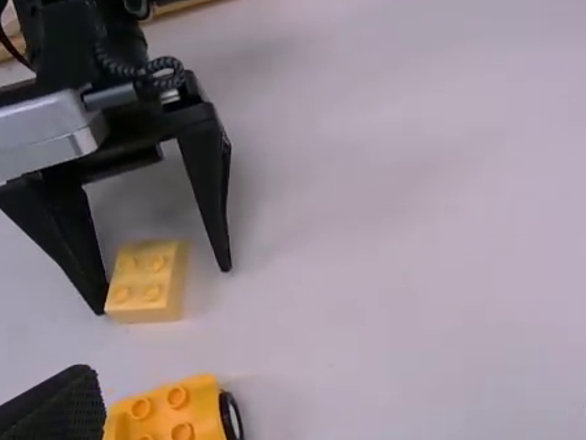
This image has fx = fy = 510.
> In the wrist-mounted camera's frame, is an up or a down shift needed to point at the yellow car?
Down.
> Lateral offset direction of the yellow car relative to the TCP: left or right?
Left.
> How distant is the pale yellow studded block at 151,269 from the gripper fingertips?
0.196 meters.
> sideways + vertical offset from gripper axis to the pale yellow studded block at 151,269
0.100 meters left, 0.073 meters down.
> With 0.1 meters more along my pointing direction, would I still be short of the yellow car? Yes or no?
No.
